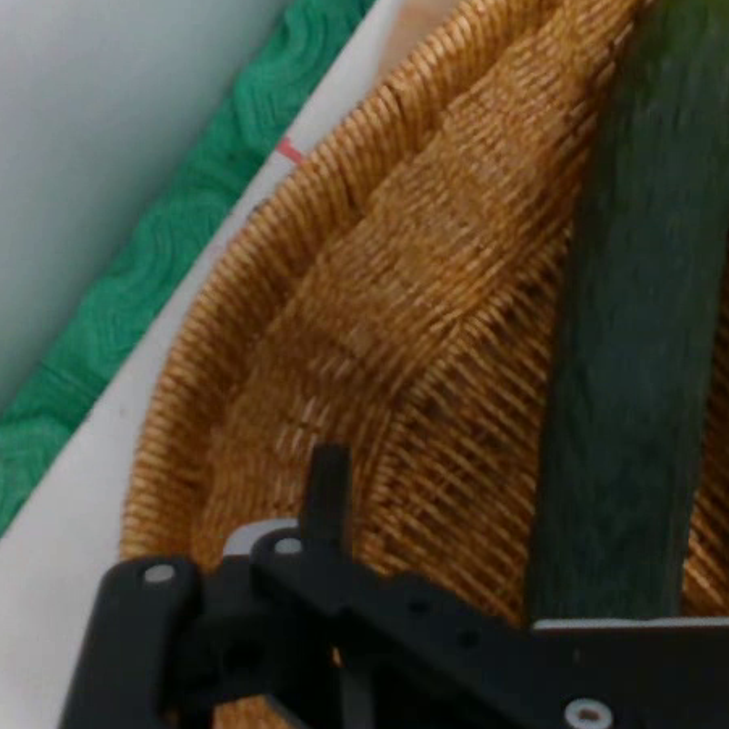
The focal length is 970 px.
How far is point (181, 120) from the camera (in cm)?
53.0
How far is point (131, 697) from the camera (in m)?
0.102
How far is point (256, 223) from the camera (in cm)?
21.9
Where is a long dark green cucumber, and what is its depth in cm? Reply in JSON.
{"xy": [621, 437], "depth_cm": 22.5}
